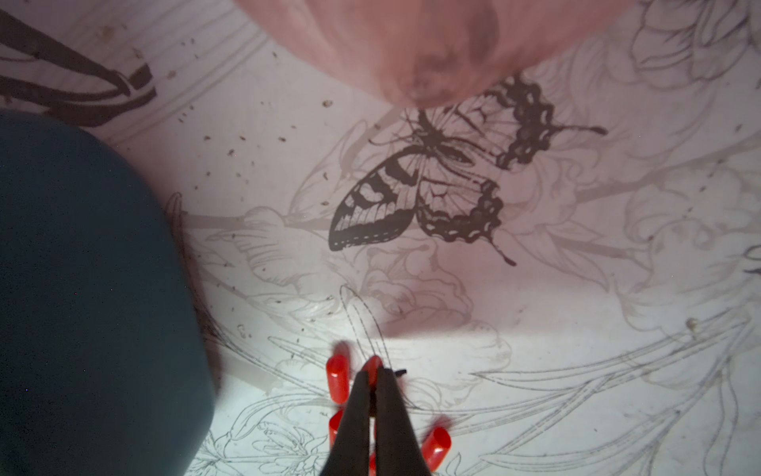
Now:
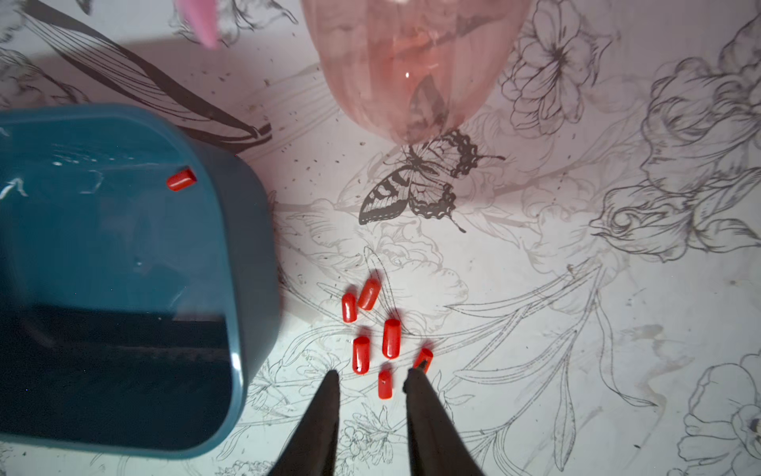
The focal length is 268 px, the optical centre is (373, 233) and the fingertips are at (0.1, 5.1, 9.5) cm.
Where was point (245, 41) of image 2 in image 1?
out of view
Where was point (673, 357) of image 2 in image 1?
out of view
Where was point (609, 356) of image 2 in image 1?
[724, 444]
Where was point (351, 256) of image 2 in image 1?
[319, 300]
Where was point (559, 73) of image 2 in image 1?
out of view
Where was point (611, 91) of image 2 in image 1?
out of view
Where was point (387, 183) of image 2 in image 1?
[377, 180]
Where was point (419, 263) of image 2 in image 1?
[432, 313]
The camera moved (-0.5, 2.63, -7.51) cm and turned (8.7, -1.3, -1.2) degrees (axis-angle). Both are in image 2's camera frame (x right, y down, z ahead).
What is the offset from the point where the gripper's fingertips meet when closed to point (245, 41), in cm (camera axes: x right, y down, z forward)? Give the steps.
Match in image 1: out of view, so can't triangulate
Depth by eye ≈ 16.6 cm
Right of the camera ≈ -8.0 cm
Down from the camera ≈ -11.1 cm
Offset = (right, down, depth) - fingertips = (-8.0, -11.1, 16.6) - (0.1, 5.1, 9.5) = (-8.1, -16.2, 7.1) cm
Is that point where the fingertips would close? no
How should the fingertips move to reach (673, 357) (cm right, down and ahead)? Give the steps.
Match in image 1: out of view, so can't triangulate
Depth by eye ≈ 16.1 cm
Right of the camera ≈ 18.1 cm
Down from the camera ≈ 7.0 cm
Offset = (right, down, depth) - fingertips = (18.1, 7.0, 16.1) - (0.1, 5.1, 9.5) = (18.0, 1.9, 6.6) cm
Is that point where the fingertips would close? no
